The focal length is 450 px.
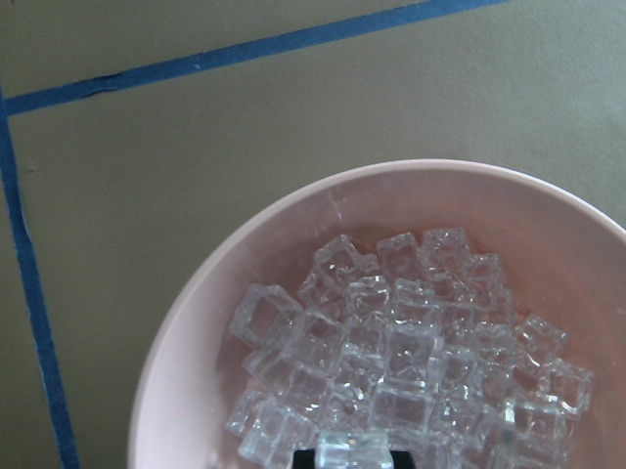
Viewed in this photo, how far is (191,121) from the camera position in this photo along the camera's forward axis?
25.3 centimetres

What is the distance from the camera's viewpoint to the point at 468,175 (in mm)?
156

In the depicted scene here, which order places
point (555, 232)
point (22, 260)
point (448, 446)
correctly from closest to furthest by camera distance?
point (555, 232), point (448, 446), point (22, 260)

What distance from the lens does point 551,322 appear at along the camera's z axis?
0.211 meters

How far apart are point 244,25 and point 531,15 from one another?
0.164 metres

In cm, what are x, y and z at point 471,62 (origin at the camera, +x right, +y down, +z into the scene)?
(8.9, -9.7, 25.6)

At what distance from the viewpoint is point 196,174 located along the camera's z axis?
0.828 feet

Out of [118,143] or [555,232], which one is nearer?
[555,232]

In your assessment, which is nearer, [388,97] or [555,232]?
[555,232]

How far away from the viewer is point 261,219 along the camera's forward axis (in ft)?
0.501

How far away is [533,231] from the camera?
0.178 m

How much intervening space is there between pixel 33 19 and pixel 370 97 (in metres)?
0.195

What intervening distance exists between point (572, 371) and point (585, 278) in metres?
0.052

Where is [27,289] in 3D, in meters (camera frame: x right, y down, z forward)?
(-0.158, 0.031, 0.248)

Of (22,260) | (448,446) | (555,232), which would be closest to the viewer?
(555,232)

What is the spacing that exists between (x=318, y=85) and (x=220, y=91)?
55 mm

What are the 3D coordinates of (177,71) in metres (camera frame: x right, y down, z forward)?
(-0.077, -0.091, 0.254)

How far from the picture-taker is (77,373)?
247mm

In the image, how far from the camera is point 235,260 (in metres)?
0.164

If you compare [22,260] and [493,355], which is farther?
[22,260]

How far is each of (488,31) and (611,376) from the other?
190mm

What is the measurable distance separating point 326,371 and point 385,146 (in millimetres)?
127

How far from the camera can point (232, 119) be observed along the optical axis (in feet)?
0.832
